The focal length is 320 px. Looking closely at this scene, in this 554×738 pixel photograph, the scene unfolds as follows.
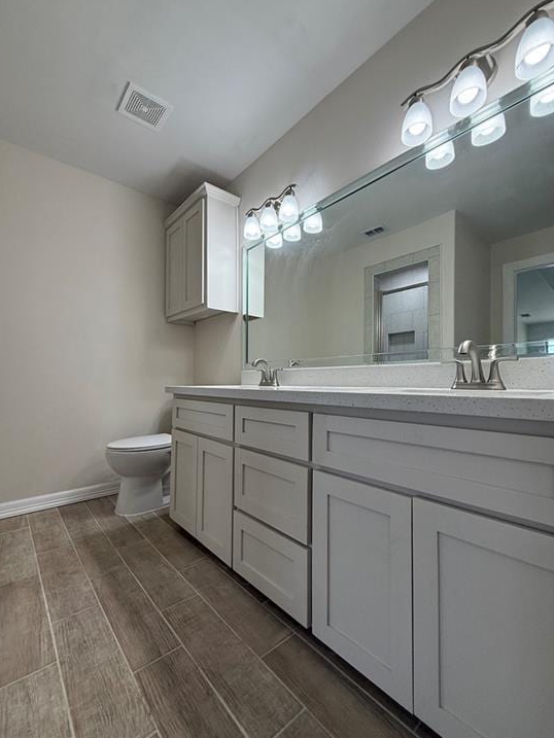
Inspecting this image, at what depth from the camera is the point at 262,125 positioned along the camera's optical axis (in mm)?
1920

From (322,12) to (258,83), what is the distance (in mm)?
421

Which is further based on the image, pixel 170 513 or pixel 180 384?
pixel 180 384

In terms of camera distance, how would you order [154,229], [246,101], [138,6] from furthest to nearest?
[154,229], [246,101], [138,6]

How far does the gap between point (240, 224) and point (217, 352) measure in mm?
957

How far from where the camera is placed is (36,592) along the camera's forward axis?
4.11ft

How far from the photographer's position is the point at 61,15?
54.2 inches

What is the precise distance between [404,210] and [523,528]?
1256 millimetres

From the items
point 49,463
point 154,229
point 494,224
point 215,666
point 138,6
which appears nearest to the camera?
point 215,666

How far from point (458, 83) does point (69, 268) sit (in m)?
2.39

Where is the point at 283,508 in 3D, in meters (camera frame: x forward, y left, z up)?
(1.06, -0.02, -0.47)

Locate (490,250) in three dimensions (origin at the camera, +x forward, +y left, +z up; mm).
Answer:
(1117, -745, 411)

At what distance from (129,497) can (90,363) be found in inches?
39.7

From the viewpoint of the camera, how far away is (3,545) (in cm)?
161

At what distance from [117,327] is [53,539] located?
1451mm

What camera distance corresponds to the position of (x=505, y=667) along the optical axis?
60 cm

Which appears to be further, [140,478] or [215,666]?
[140,478]

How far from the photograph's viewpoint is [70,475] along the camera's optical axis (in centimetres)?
219

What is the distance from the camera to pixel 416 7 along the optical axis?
134cm

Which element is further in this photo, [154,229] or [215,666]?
[154,229]

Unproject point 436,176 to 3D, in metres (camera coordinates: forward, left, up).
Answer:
(1.28, -0.63, 0.76)

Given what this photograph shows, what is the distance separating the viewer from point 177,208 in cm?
268

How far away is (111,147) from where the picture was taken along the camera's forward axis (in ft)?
6.92
